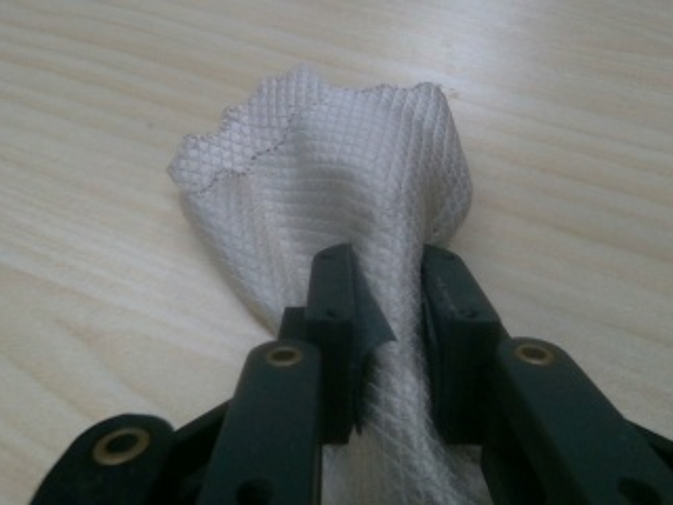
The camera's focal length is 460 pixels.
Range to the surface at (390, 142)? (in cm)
9.2

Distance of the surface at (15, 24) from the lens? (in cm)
18.1

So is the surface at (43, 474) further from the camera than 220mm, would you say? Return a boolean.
false

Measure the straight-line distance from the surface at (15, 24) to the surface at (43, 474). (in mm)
171

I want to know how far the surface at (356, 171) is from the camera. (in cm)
8.9

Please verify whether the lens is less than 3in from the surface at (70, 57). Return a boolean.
false

